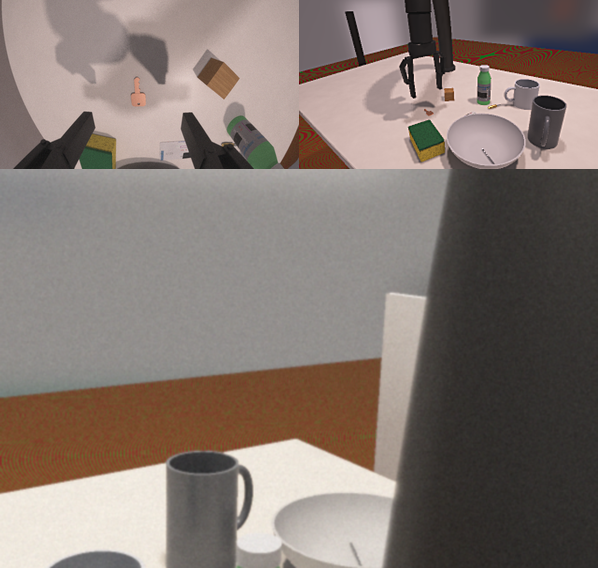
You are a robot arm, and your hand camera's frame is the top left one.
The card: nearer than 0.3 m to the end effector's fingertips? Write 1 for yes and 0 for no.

1

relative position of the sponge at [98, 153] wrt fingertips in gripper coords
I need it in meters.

left 0.068 / down 0.090 / forward 0.035

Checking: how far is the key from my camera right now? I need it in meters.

0.190

